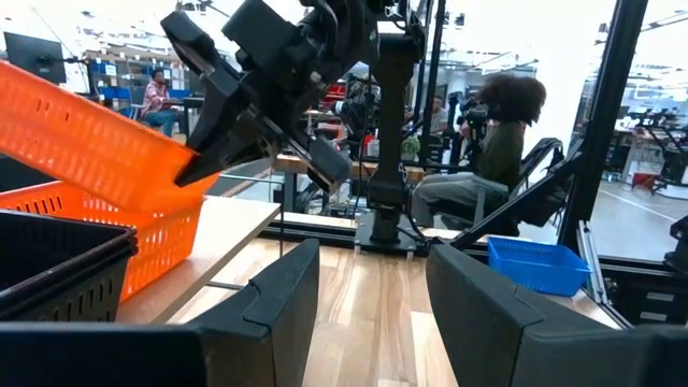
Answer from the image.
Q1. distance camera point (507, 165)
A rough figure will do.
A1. 179 cm

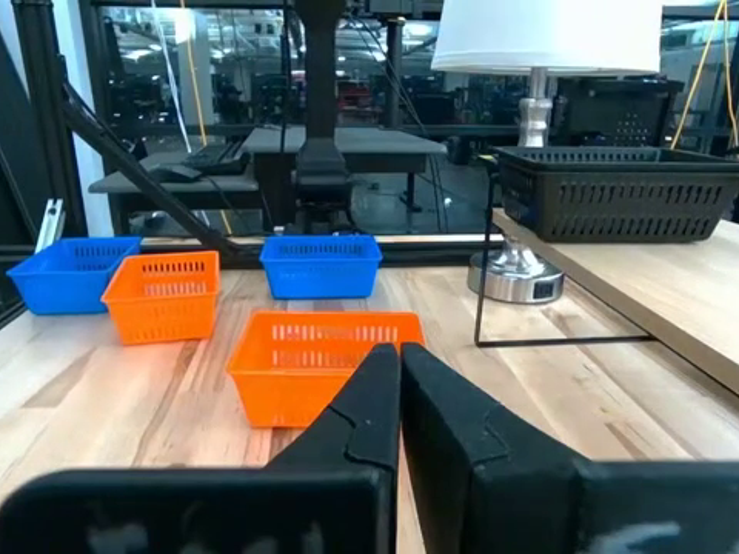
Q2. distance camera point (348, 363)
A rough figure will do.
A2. 47 cm

